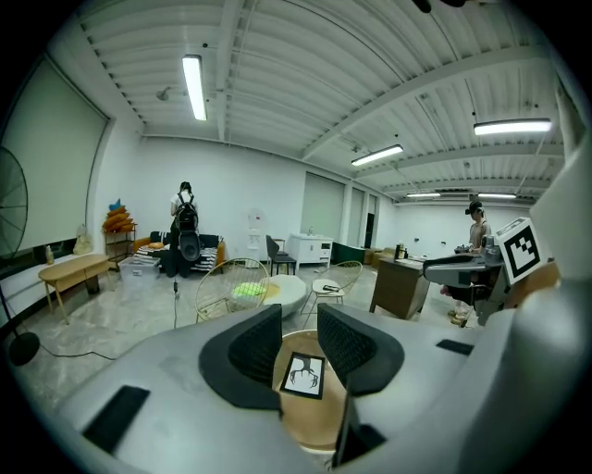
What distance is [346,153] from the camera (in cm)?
288.1

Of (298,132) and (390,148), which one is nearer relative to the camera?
(390,148)

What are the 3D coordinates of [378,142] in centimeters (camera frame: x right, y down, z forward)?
(155.5, -186.3, 219.0)

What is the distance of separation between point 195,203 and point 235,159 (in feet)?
4.599

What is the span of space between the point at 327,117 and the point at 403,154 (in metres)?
1.868

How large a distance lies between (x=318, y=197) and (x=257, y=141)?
213.9 centimetres

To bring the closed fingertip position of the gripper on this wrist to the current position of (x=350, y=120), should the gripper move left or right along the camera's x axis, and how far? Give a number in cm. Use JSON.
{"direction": "right", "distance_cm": 77.0}

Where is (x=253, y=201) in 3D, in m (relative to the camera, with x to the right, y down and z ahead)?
(-0.990, -0.807, 2.963)

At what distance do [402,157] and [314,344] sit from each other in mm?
3776

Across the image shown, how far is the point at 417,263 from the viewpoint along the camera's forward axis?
1.319 metres

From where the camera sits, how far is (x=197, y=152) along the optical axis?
2.279 metres

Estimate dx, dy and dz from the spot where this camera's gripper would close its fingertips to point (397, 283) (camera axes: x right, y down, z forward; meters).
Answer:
(1.015, 0.425, 1.130)

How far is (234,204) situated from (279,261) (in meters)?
1.641

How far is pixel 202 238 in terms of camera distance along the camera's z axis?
8.097 ft

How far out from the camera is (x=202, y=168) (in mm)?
2387

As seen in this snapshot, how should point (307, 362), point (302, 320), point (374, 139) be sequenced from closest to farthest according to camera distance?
point (307, 362) < point (302, 320) < point (374, 139)

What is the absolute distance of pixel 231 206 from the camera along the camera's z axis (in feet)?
9.088

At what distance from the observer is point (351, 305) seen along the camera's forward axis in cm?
175.0

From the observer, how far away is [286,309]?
3.931ft

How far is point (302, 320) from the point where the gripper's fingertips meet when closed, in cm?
153.3

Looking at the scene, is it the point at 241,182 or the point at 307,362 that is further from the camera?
the point at 241,182

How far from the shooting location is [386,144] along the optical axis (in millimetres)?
2203

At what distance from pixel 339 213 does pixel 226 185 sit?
3.243m

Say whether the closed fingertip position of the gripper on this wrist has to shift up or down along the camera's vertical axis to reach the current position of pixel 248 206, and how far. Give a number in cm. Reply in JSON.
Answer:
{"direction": "up", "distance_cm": 72.9}

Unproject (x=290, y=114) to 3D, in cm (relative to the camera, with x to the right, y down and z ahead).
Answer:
(-12.7, -200.8, 183.7)

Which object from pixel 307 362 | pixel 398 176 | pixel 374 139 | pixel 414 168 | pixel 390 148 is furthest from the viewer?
pixel 398 176

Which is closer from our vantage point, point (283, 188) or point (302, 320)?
point (302, 320)
